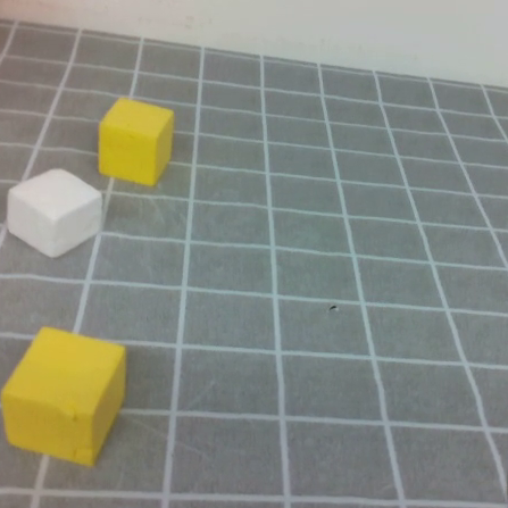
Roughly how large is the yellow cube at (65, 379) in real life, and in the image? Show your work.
Actual size ≈ 4.7 cm
Edges: (47, 452), (77, 336)
Size in pixels = sqrt((77 - 47)^2 + (452 - 336)^2) = 120 px
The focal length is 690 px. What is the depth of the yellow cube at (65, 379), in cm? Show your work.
Distance = focal length * actual size / size in pixels = 690 * 4.7 / 120 = 27.0 cm
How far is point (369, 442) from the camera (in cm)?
31.3
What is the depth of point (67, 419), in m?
0.26
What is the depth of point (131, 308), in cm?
34.7
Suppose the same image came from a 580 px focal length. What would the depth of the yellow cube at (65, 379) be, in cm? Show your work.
Distance = focal length * actual size / size in pixels = 580 * 4.7 / 120 = 22.7 cm
